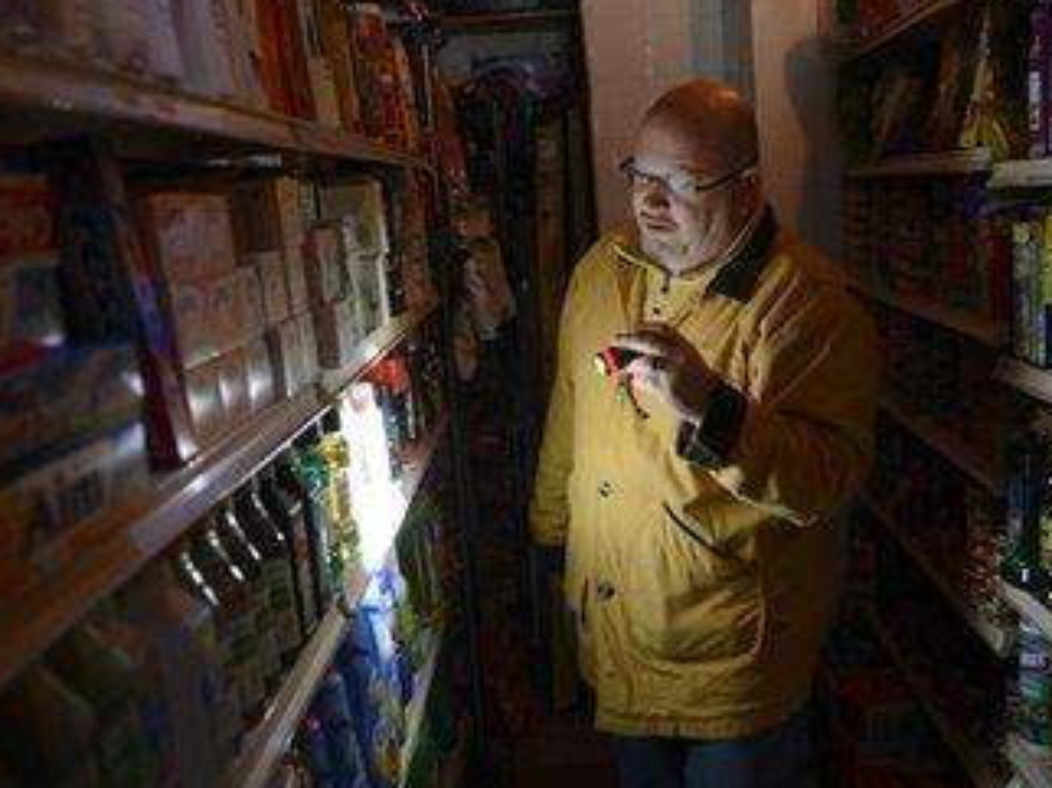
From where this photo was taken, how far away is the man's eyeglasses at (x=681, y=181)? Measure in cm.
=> 189cm.
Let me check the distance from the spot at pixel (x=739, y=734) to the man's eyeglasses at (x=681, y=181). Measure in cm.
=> 78cm.
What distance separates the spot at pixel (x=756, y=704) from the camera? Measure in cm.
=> 197cm.
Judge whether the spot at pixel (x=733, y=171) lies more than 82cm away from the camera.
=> Yes.
